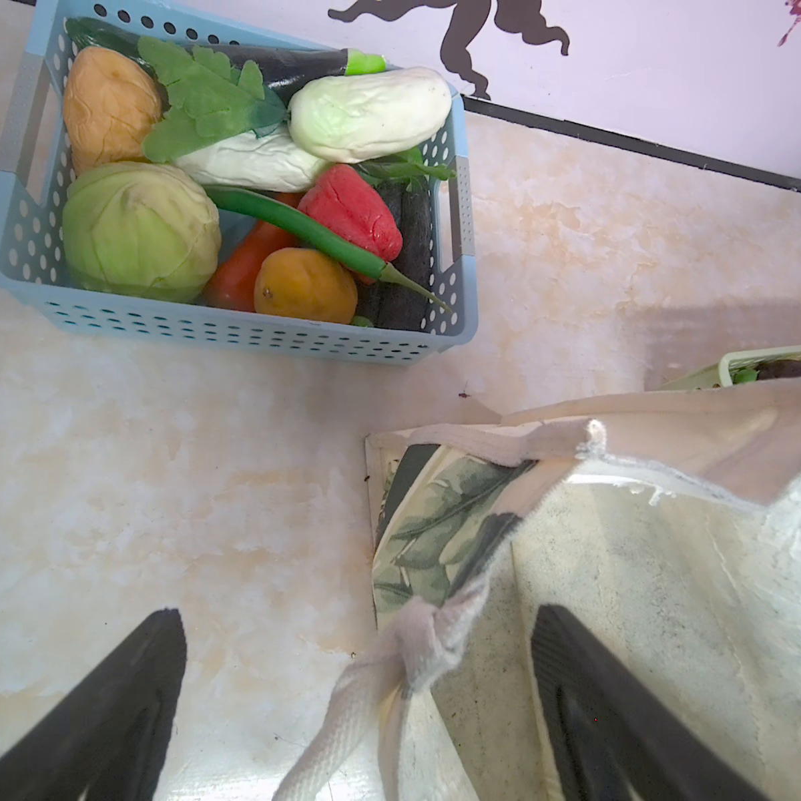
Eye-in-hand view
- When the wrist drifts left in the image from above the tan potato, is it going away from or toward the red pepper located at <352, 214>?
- Away from.
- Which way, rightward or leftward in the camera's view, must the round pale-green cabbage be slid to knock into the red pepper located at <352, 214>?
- Rightward.
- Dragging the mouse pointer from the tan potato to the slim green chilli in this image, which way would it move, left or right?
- Right.
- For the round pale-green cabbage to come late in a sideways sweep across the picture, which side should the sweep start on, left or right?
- Right.
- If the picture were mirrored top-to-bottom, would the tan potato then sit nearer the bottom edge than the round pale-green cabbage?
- Yes.
